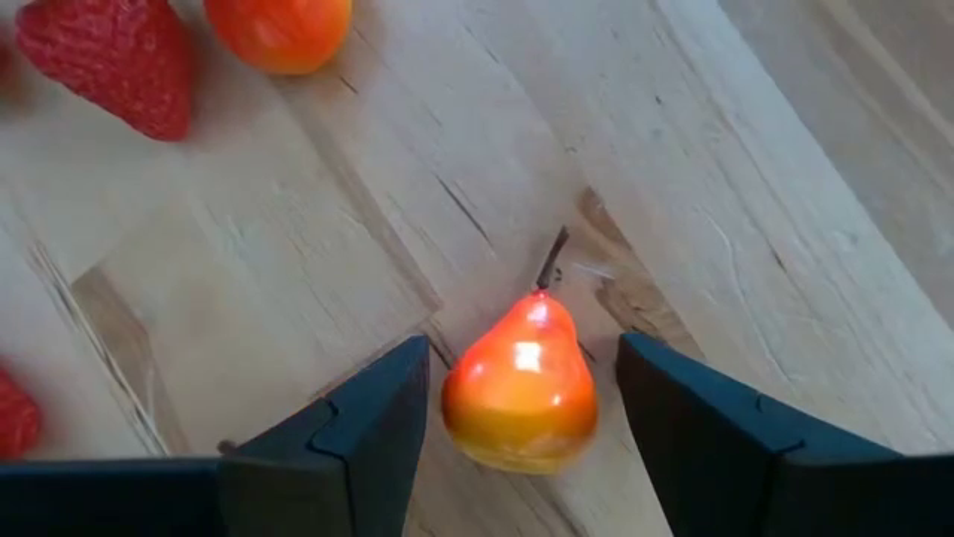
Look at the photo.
Query: Must the jaws be moved left so they line up with the strawberry at x=111, y=60?
Result: Yes
Query: side-to-side offset of the orange fruit at x=279, y=27 from fingertips
Answer in cm.
Result: Left: 5.3 cm
Query: The small red-orange pear at x=519, y=402 — how much sideways and how much up or down to line up in cm?
Result: Left: 0.4 cm, then down: 0.2 cm
Query: Up-down offset from the TCP line to the orange fruit at x=279, y=27, per the wrist camera in cm?
Result: Up: 6.8 cm
